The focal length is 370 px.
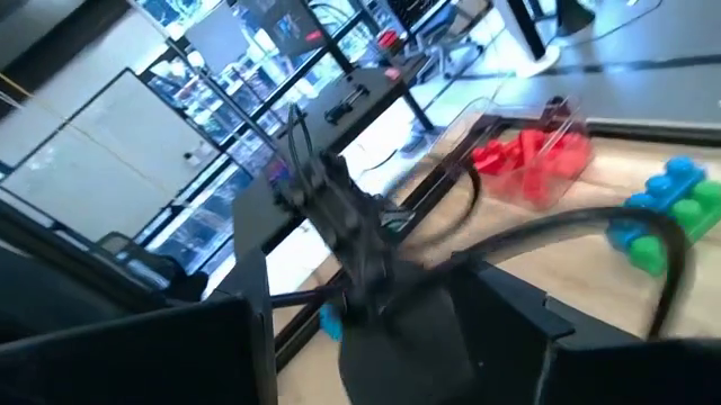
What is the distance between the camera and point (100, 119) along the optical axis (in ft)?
9.172

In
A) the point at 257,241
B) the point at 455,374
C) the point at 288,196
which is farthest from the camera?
the point at 257,241

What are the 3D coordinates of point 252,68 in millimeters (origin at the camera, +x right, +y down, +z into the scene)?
(-1001, -1175, 3176)

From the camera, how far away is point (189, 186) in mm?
3165

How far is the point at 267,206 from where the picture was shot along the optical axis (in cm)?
128.6

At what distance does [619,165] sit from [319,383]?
0.608 metres

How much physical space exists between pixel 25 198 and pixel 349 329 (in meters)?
3.579

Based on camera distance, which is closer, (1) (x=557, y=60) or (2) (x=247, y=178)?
(1) (x=557, y=60)

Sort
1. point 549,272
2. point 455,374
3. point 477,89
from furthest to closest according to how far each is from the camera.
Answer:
point 477,89 → point 549,272 → point 455,374

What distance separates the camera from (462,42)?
3570mm

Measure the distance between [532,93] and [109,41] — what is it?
323.3 cm

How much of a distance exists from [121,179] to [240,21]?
1.600m

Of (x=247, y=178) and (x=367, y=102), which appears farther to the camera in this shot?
(x=247, y=178)

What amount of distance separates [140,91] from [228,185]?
1.002 meters

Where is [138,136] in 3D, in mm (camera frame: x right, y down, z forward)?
(-1848, -530, 2915)

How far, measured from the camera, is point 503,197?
0.652 metres

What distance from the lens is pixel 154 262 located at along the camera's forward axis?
8.757 ft

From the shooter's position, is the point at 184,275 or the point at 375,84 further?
the point at 184,275

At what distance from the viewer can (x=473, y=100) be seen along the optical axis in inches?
111.93

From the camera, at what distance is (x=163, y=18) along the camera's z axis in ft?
9.698

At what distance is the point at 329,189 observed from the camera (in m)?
0.350

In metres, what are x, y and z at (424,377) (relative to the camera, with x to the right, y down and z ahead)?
(0.022, 0.067, 0.139)

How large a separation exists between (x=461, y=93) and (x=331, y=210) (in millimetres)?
2974
